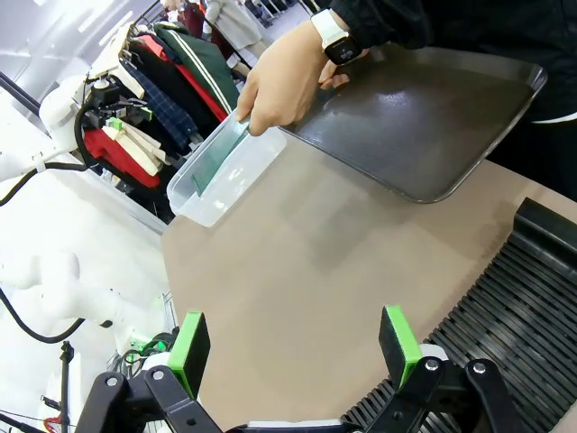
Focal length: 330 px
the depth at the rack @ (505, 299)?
28.7 centimeters.
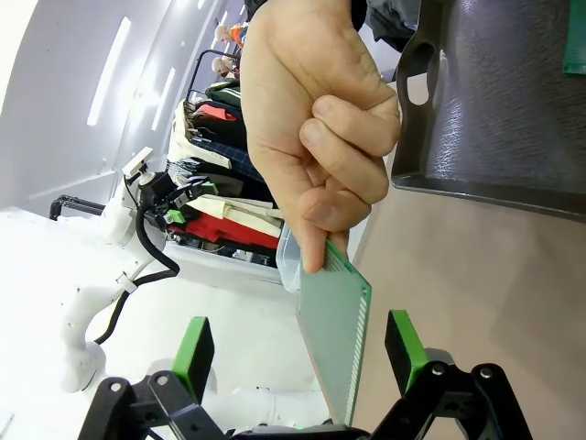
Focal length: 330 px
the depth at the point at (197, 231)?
196.8 centimeters.
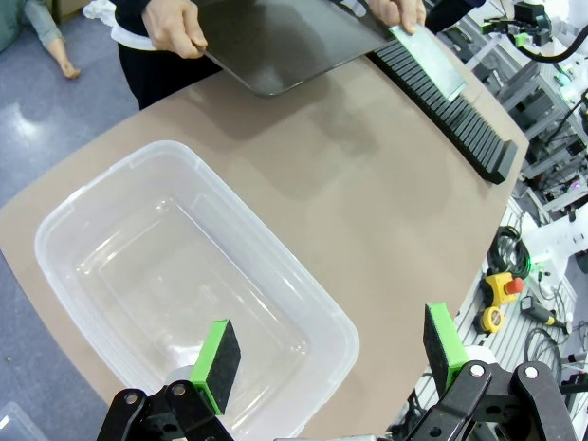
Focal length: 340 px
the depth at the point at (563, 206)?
244.4 centimeters.
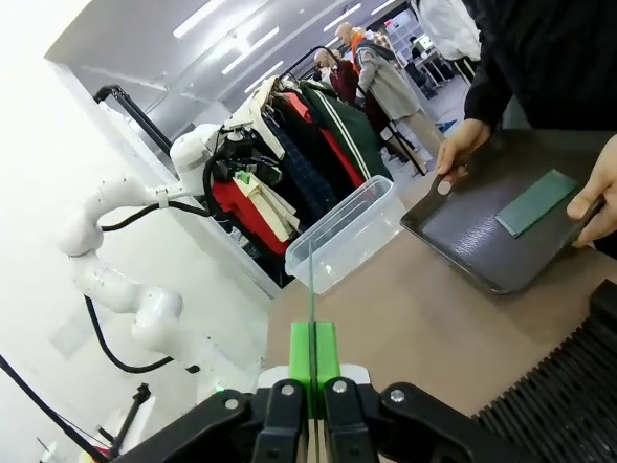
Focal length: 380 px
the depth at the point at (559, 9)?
34.7 centimeters.
